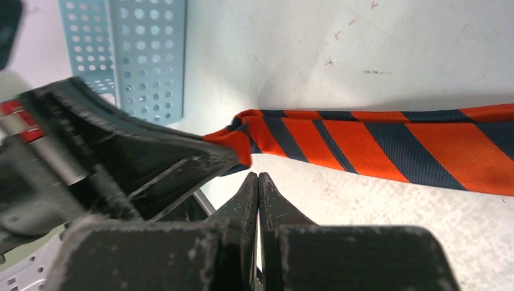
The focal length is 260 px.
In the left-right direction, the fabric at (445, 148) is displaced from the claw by 9.6 centimetres right.
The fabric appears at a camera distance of 13.3 centimetres.
